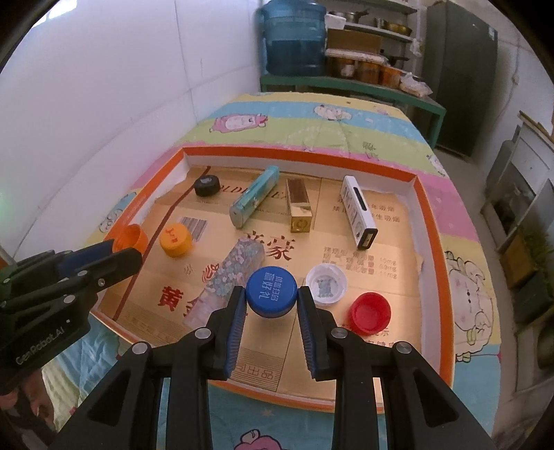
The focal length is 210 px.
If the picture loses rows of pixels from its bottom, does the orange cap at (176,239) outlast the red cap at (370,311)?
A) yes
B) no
A

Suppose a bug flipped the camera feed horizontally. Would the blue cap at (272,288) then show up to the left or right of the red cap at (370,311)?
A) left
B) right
B

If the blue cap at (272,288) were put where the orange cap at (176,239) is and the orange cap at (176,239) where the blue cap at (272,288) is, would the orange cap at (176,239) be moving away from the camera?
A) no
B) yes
A

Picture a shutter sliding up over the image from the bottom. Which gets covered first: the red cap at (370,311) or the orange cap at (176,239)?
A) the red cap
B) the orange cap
A

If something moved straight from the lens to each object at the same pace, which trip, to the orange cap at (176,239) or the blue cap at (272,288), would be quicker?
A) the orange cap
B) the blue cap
B

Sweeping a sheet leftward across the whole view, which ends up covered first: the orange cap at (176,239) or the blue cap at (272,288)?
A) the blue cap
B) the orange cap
A

